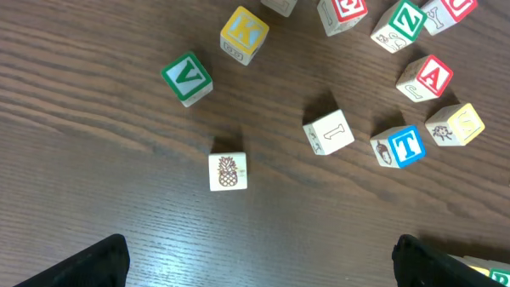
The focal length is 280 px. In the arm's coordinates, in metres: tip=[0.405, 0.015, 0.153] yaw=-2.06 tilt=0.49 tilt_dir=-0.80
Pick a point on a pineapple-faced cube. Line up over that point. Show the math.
Pineapple-faced cube: pixel (229, 171)
Where the gripper would land: (228, 192)
Error right in the picture ≈ -0.002 m
Error up in the picture ≈ 0.021 m
Picture right, in the arm's axes = (cos(yaw), sin(yaw)) = (cos(-2.06), sin(-2.06)) = (-0.470, -0.883)
Picture up, in the arm's axes = (-sin(yaw), cos(yaw)) = (0.883, -0.470)
Move = error right × picture right + error up × picture up = -0.002 × (-0.470, -0.883) + 0.021 × (0.883, -0.470) = (0.019, -0.008) m
Goal = tip + move = (0.405, 0.015) + (0.019, -0.008) = (0.424, 0.007) m
Distance to move = √(0.019² + (-0.008)²) = 0.021 m
Lined up before moving (within 0.02 m)? 0.021 ≥ 0.02, so no
